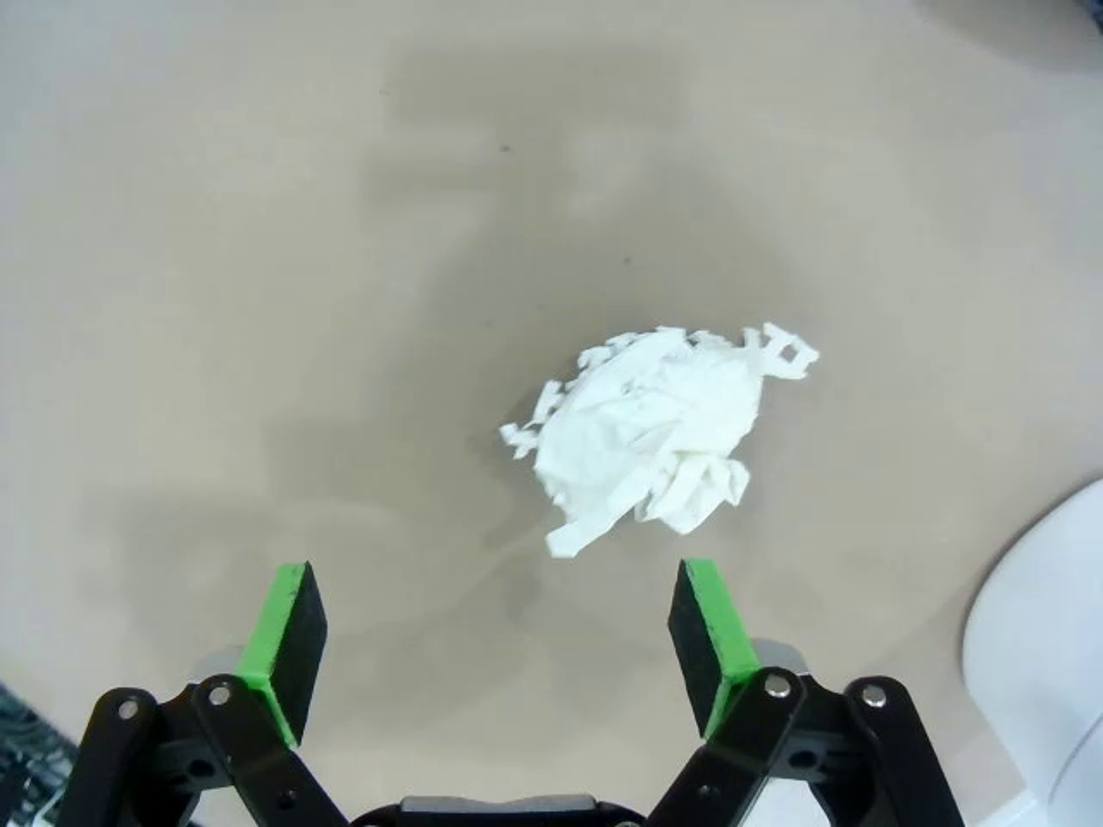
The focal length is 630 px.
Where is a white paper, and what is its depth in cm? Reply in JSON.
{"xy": [641, 431], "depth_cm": 15.9}
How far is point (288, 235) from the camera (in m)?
0.162
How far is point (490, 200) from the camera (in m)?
0.161
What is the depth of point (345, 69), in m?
0.144
